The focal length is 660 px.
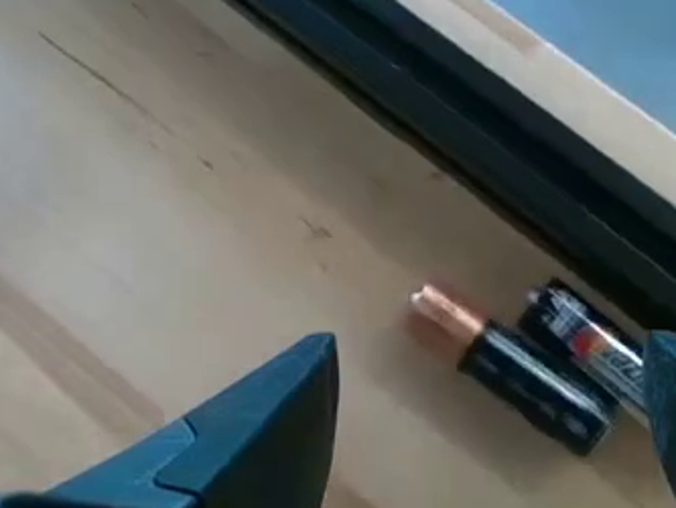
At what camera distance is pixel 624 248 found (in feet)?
0.442

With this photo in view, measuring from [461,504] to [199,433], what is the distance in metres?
0.088

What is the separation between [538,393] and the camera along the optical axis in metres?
0.133

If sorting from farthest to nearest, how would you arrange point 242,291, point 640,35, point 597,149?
point 640,35 → point 242,291 → point 597,149

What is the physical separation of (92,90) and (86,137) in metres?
0.013

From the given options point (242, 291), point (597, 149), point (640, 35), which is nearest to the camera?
point (597, 149)

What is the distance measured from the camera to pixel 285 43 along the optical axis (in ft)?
0.571

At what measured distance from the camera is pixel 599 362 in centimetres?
13.2

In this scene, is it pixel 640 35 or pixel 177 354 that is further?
pixel 640 35

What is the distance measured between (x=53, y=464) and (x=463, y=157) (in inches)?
4.56

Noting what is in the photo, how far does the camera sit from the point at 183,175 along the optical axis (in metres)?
0.169

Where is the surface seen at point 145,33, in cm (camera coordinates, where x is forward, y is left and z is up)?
(18.0, 4.9, 5.8)

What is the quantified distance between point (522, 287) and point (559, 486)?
45mm

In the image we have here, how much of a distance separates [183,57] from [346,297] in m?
0.076

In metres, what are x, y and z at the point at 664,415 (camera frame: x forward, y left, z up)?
(0.091, -0.048, -0.024)

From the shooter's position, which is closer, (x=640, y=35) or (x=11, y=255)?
(x=11, y=255)

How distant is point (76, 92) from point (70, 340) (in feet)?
0.208

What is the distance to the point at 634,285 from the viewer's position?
136 millimetres

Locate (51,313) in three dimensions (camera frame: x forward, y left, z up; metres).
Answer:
(0.166, 0.066, -0.014)

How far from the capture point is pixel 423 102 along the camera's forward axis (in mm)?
155

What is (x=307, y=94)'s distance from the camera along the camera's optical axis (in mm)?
170

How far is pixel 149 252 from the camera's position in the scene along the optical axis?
6.53 inches
